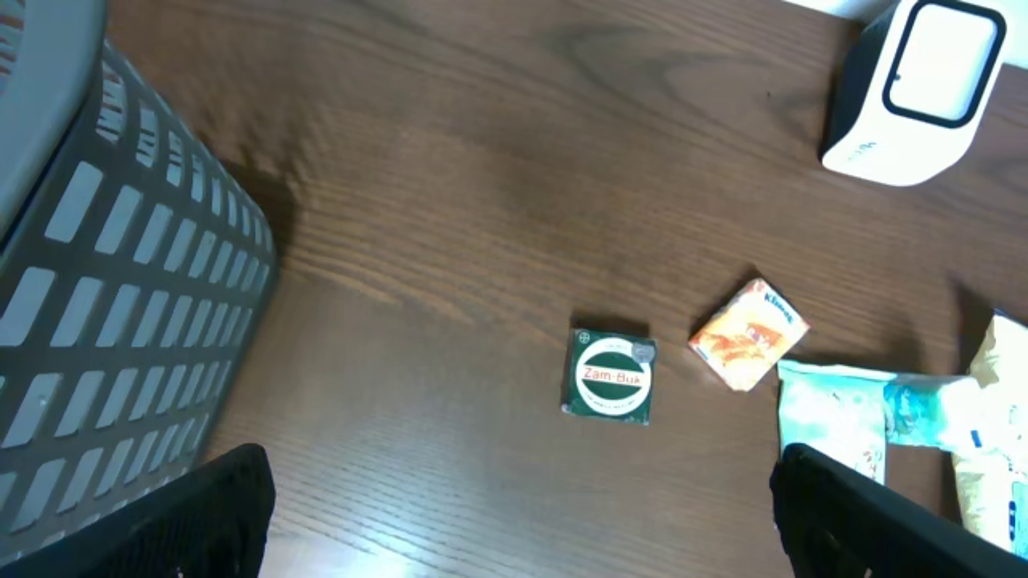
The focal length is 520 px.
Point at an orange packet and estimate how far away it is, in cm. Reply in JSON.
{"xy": [755, 329], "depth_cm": 38.9}
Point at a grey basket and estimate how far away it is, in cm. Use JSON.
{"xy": [137, 257], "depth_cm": 21.3}
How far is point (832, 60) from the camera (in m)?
0.460
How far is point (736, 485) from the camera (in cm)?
40.2
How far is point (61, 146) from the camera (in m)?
0.142
